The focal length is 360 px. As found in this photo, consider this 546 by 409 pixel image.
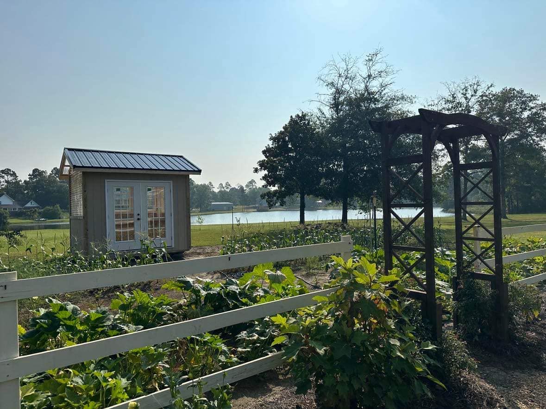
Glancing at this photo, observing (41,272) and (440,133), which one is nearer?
(440,133)

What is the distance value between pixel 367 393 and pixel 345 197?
19.5m

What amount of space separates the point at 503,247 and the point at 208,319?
7578 mm

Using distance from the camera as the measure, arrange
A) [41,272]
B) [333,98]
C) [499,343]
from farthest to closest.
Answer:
[333,98]
[41,272]
[499,343]

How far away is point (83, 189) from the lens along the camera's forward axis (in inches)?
375

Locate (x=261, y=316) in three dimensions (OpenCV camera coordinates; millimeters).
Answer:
(-89, 900, 2926)

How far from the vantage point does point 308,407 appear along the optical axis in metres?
2.60

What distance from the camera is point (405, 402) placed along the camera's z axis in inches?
96.7

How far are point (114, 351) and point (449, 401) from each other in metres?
2.43

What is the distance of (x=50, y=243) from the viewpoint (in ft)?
41.8

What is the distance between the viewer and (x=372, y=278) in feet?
8.71

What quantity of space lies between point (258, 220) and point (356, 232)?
12.3 m

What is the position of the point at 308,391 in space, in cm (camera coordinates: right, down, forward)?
(27, 144, 280)

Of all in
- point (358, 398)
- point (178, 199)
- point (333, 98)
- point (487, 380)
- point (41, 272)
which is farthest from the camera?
point (333, 98)

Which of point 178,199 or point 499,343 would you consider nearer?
point 499,343

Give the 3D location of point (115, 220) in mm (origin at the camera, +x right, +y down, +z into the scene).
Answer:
(-4305, 437, 9977)

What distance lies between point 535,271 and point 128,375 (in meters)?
6.88

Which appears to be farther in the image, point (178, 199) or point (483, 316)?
point (178, 199)

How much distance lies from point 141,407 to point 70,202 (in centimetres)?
1173

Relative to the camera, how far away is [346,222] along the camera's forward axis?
17.2 metres

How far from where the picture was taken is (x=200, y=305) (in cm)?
383

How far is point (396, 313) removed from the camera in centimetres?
302

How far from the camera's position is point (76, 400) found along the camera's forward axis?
7.04 feet
